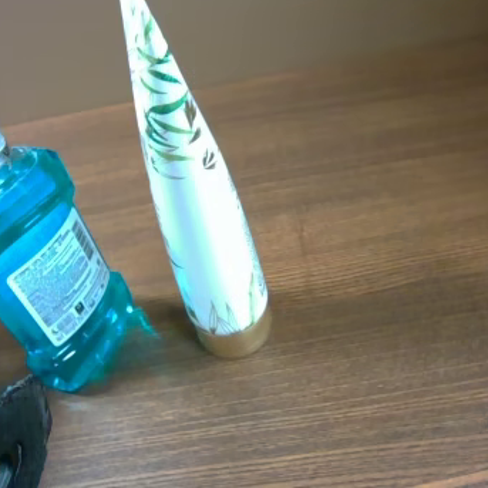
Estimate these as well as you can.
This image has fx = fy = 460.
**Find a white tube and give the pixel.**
187,189

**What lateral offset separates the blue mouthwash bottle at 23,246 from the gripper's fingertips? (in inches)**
4.9 inches left

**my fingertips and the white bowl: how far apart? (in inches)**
I can't spot any white bowl.

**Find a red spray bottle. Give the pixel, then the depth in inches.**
The camera can't see the red spray bottle from here.

